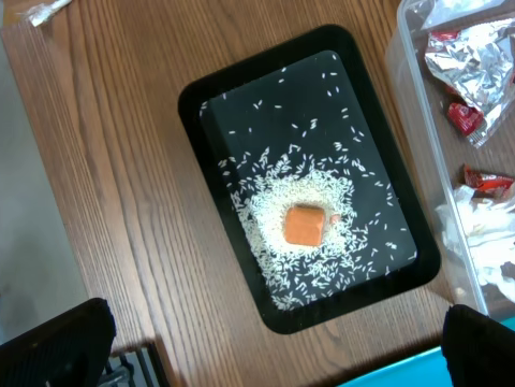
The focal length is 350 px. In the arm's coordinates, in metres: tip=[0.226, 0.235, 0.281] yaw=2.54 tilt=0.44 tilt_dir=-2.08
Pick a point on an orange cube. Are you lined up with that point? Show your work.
Orange cube: at (305, 219)
Going straight down, the gripper lands at: (289, 223)
Error right in the picture: about 0.017 m
Error up in the picture: about 0.004 m
Picture right, in the arm's axes = (cos(yaw), sin(yaw)) = (cos(2.54), sin(2.54)) = (-0.824, 0.566)
Picture up, in the arm's axes = (-sin(yaw), cos(yaw)) = (-0.566, -0.824)
Move = error right * picture right + error up * picture up = 0.017 * (-0.824, 0.566) + 0.004 * (-0.566, -0.824) = (-0.016, 0.006) m
Goal = tip + move = (0.226, 0.235) + (-0.016, 0.006) = (0.210, 0.241) m
Length of the move = sqrt((-0.016)^2 + 0.006^2) = 0.017 m
Lined up (within 0.02 m)? 0.017 < 0.02, so yes
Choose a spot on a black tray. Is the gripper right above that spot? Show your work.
Black tray: at (328, 38)
Going straight down, the gripper lands at: (289, 223)
Error right in the picture: about 0.040 m
Error up in the picture: about 0.195 m
Picture right, in the arm's axes = (cos(yaw), sin(yaw)) = (cos(2.54), sin(2.54)) = (-0.824, 0.566)
Picture up, in the arm's axes = (-sin(yaw), cos(yaw)) = (-0.566, -0.824)
Move = error right * picture right + error up * picture up = 0.040 * (-0.824, 0.566) + 0.195 * (-0.566, -0.824) = (-0.143, -0.138) m
Goal = tip + move = (0.226, 0.235) + (-0.143, -0.138) = (0.083, 0.097) m
Length of the move = sqrt((-0.143)^2 + (-0.138)^2) = 0.199 m
Lined up (within 0.02 m)? 0.199 >= 0.02, so no
